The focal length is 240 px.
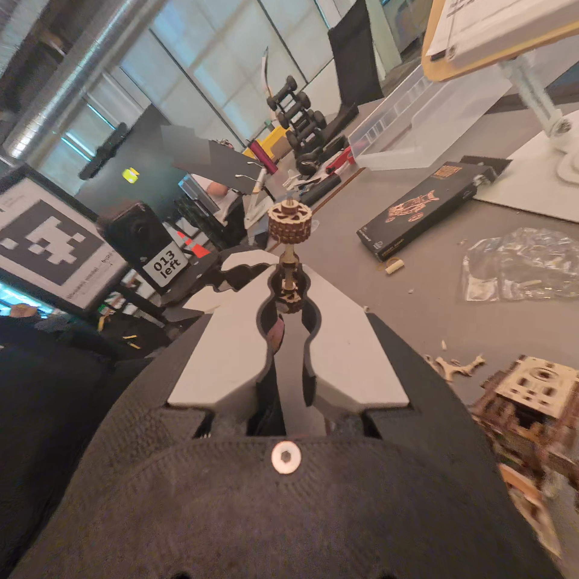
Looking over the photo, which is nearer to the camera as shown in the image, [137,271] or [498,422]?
[498,422]

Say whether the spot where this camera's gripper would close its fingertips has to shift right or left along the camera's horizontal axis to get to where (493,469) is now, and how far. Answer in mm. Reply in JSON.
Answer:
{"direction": "right", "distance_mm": 43}

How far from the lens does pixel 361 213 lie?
53.1 cm

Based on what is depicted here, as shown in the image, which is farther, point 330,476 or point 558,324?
point 558,324

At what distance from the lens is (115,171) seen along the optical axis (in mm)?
3200

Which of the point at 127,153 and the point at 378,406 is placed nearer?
the point at 378,406

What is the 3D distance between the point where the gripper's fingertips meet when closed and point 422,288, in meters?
0.234

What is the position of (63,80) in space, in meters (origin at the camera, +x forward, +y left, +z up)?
(3.149, 2.934, 2.715)

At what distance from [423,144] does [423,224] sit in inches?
7.53

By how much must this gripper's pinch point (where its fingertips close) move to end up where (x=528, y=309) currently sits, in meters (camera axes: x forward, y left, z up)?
(0.072, -0.220, -0.033)

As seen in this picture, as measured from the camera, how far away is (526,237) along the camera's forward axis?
0.804 feet

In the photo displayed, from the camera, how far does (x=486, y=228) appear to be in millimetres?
306

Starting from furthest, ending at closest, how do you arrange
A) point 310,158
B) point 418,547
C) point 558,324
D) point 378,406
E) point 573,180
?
point 310,158 → point 573,180 → point 558,324 → point 378,406 → point 418,547

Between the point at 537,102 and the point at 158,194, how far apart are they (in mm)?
3963

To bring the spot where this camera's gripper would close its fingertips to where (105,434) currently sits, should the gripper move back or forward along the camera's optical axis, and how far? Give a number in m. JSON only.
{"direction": "back", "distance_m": 0.096}

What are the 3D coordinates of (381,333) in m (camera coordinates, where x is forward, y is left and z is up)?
(0.086, -0.033, -0.016)

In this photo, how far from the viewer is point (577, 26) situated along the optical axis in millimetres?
181

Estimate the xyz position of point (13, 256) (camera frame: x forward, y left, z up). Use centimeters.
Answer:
(53.6, 60.9, 7.4)

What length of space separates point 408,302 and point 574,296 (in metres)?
0.138

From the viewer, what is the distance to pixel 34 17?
7.179 feet

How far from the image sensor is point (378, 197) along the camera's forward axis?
0.529 metres

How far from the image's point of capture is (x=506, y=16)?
0.214 meters

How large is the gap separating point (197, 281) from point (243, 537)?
203mm

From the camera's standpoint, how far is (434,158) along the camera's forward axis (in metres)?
0.464

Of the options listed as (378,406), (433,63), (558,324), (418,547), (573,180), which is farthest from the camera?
(433,63)

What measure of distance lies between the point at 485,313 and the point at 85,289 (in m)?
0.808

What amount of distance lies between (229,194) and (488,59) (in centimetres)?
218.1
